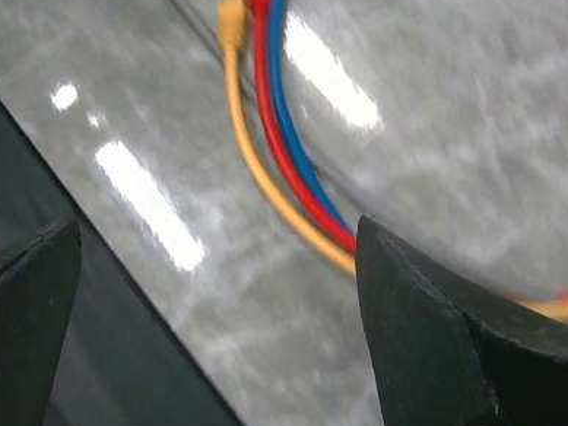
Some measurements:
Prompt: Distance from camera to the black bar at (143, 363): does it exceed 50 centimetres? Return a boolean.
Response: False

Prompt: What's the depth of point (111, 124) in this frame? Use a full sentence.
Response: From the lens, point (111, 124) is about 27.9 centimetres away.

Prompt: Depth reading at point (284, 292)? Use a full sentence.
Response: The range from the camera to point (284, 292) is 27.0 centimetres.

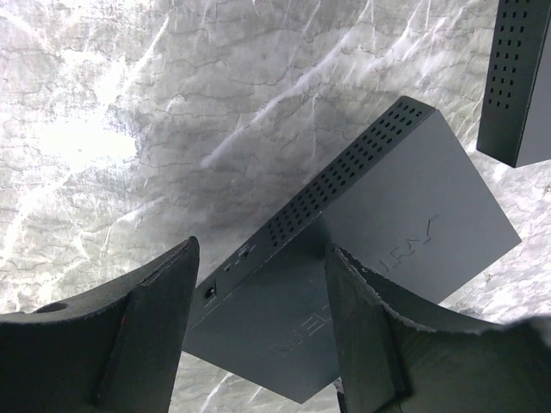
Prompt: Distance from camera to the switch at (405, 216): does it exceed 30 centimetres? Return a boolean.
Response: False

Prompt: What's the depth of point (306, 337) in this frame? Use a full sentence.
Response: From the lens, point (306, 337) is about 17.7 centimetres away.

Prompt: Depth reading at point (300, 114)? Use a full sentence.
Response: The range from the camera to point (300, 114) is 14.4 centimetres.

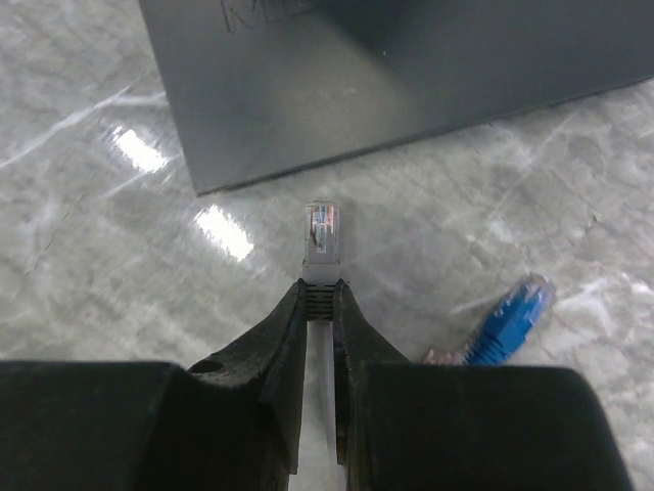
Prompt: Distance from camera to the plug at (321, 230): does it exceed 6 centimetres? Return a boolean.
Response: True

Prompt: What's the depth of point (518, 383) in this frame? Use a full sentence.
Response: From the lens, point (518, 383) is about 3.3 centimetres away.

Prompt: Depth reading at point (88, 169)? Use a full sentence.
Response: The range from the camera to point (88, 169) is 15.3 centimetres.

